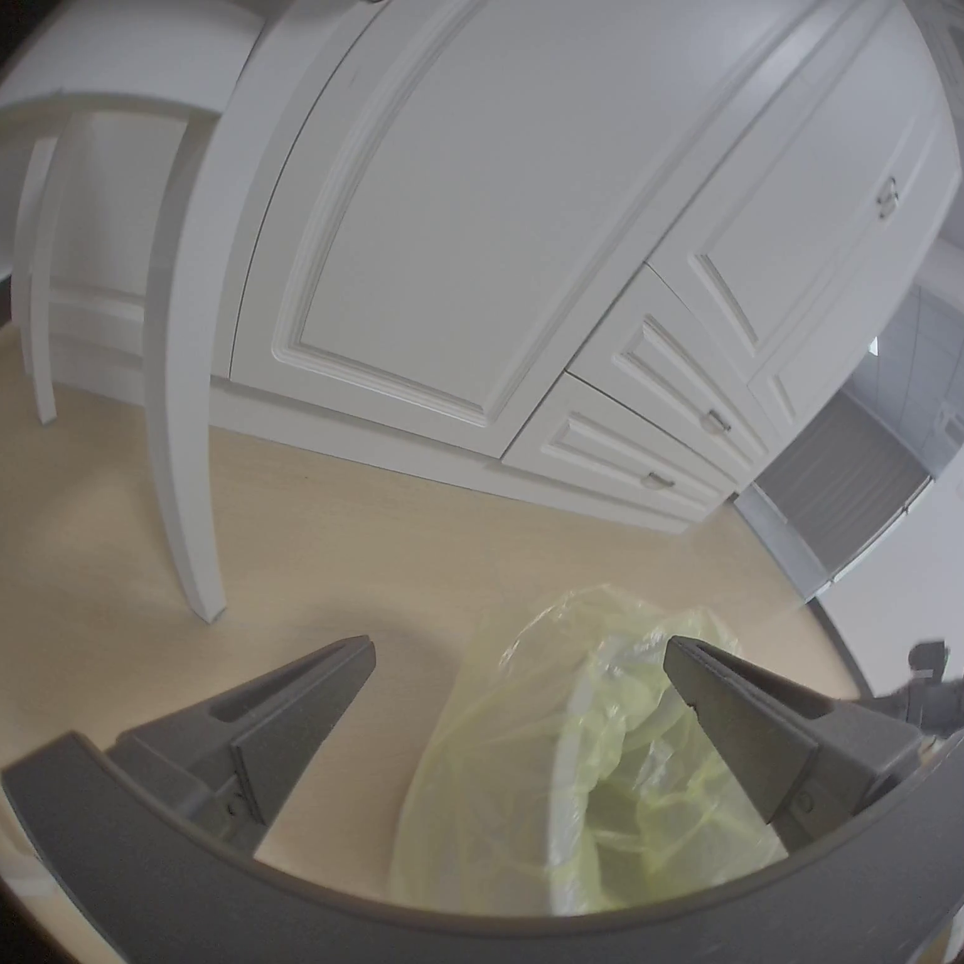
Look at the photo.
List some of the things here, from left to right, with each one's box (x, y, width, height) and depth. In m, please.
1. white cabinet: [503, 374, 230, 148]; 0.548 m
2. white cabinet: [570, 266, 206, 222]; 0.458 m

